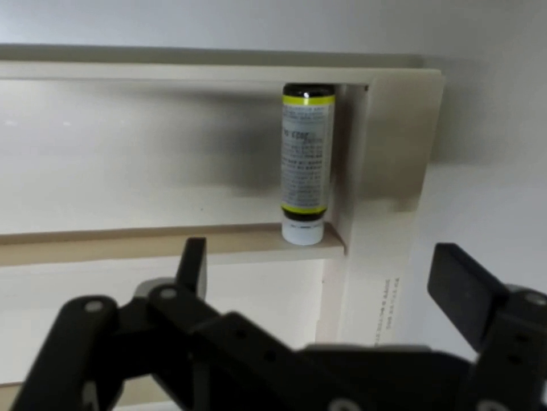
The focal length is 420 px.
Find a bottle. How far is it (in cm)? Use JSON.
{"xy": [307, 120], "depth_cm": 18.6}
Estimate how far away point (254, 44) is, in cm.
19.9
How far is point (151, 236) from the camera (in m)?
0.225
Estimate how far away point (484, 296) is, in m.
0.126
